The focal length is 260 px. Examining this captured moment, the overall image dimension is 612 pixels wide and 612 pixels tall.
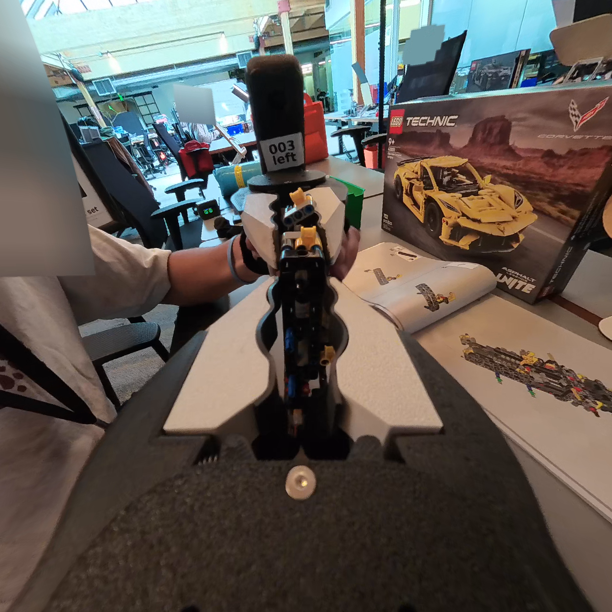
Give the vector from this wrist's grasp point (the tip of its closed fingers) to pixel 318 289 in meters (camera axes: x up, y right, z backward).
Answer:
(-0.006, 0.008, 0.012)

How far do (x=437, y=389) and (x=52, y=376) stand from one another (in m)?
0.37

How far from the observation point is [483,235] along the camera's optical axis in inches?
16.79

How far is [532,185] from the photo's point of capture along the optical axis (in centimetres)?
34.1

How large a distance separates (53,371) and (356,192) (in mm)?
679

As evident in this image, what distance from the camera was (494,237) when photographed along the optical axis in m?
0.41

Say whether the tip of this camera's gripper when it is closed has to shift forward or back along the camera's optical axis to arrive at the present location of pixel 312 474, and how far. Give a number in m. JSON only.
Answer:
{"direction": "back", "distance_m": 0.101}

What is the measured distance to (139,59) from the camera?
4.88 m

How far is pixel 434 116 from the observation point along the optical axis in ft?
1.43

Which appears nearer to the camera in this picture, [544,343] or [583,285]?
[544,343]

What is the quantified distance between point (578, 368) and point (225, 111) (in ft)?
17.83

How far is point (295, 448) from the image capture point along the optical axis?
16.8cm

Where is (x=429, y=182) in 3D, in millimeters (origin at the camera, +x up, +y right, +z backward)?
(235, 235, -488)

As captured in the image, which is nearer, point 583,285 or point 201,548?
point 201,548

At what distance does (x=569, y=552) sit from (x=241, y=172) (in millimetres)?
1296

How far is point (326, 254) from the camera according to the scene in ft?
0.47

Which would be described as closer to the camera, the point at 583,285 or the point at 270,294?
the point at 270,294

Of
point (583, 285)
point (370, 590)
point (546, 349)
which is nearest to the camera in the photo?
point (370, 590)

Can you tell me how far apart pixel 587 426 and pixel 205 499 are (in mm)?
379

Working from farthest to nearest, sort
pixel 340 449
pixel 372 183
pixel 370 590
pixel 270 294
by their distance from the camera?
pixel 372 183, pixel 340 449, pixel 270 294, pixel 370 590

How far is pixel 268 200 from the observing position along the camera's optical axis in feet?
0.65

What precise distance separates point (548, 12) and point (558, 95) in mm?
4835

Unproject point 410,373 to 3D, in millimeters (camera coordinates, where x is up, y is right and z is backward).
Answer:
(-20, 32, -77)

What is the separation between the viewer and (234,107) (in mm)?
4317

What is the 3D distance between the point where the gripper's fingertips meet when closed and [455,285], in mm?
341

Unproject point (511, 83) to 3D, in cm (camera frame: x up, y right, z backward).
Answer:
(136.6, 125.6, -157.3)

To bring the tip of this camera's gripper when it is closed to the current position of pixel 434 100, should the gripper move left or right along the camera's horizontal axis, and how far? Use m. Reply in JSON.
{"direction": "right", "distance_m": 0.216}
